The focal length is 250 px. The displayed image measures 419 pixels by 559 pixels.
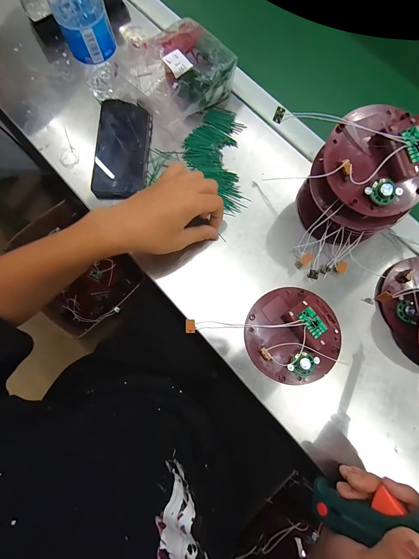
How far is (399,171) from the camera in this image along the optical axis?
10.65 inches

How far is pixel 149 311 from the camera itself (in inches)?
20.84

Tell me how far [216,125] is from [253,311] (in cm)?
29.4

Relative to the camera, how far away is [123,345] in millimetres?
508

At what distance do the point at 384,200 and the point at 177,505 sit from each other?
0.39m

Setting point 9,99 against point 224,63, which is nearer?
point 224,63

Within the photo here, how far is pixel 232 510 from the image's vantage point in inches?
18.67

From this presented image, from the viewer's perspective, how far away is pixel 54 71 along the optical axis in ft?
1.42

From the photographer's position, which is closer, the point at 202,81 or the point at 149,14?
the point at 202,81

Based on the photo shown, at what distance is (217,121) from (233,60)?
0.08m

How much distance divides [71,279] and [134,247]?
106 mm

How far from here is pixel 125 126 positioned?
1.403ft

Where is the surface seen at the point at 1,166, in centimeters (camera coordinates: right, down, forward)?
(-52.3, -28.6, 63.8)

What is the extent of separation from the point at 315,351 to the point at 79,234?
1.017 ft

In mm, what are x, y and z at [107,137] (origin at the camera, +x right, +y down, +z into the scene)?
(-164, -228, 408)

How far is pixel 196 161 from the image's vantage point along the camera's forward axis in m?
0.38

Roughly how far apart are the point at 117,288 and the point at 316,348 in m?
0.65

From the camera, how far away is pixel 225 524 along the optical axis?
1.520ft

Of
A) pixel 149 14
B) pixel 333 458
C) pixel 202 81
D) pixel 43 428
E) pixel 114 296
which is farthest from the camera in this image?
pixel 114 296

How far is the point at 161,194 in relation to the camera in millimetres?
284

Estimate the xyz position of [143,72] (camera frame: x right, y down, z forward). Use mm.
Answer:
(-104, -324, 397)

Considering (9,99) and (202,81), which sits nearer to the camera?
(202,81)

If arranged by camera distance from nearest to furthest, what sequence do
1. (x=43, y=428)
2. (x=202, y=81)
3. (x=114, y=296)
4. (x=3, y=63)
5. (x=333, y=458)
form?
(x=43, y=428), (x=333, y=458), (x=202, y=81), (x=3, y=63), (x=114, y=296)
